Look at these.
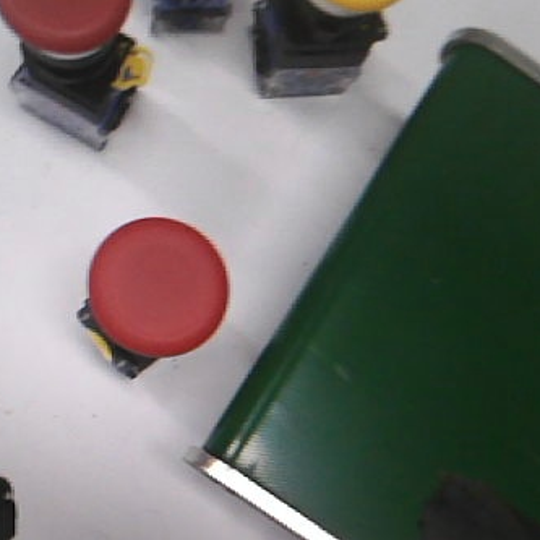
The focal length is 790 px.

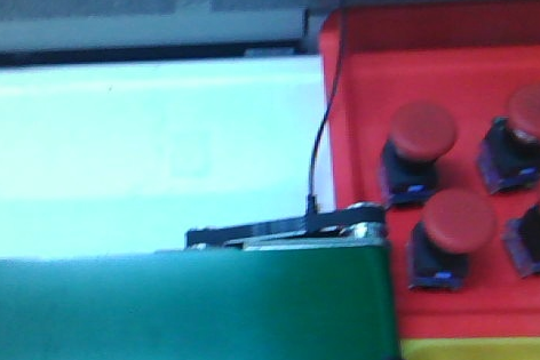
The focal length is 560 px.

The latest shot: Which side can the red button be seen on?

right

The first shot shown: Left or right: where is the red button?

left

